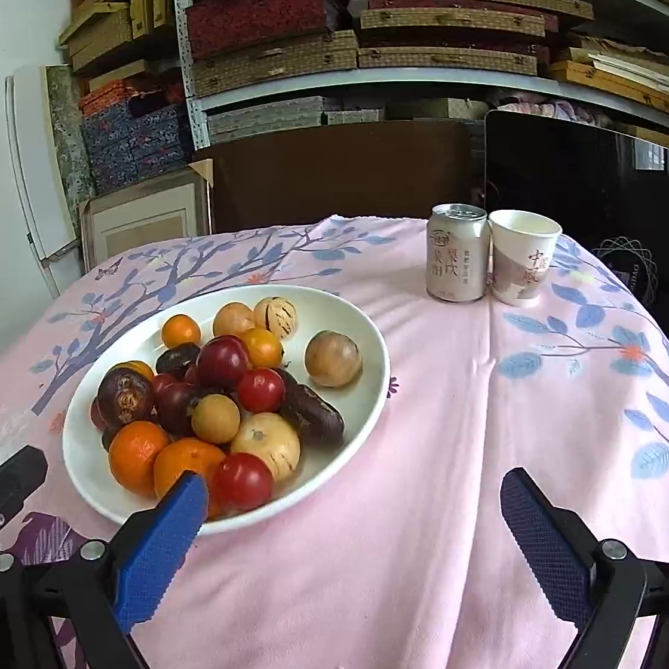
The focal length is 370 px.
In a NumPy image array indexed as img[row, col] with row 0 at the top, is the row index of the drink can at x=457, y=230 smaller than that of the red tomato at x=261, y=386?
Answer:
yes
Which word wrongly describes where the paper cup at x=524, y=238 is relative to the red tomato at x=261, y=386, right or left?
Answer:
left
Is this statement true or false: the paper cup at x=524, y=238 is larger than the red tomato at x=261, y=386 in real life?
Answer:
true
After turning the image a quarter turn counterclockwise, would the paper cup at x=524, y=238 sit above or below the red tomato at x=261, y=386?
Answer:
above
